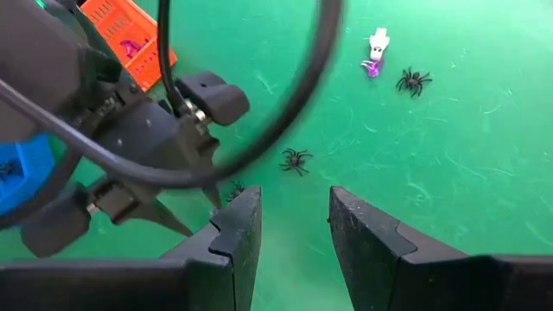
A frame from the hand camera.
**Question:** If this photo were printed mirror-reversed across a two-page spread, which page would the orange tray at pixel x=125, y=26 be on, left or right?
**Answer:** Right.

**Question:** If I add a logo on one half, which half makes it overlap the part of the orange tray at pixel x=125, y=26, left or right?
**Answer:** Left.

